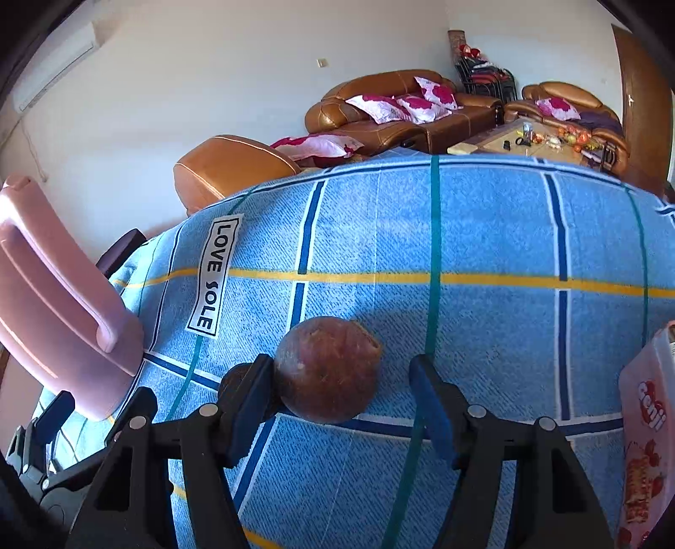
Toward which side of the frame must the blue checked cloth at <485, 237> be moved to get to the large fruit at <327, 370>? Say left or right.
left
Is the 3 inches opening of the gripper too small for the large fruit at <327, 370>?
No
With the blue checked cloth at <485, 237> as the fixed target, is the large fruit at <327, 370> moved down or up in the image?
up
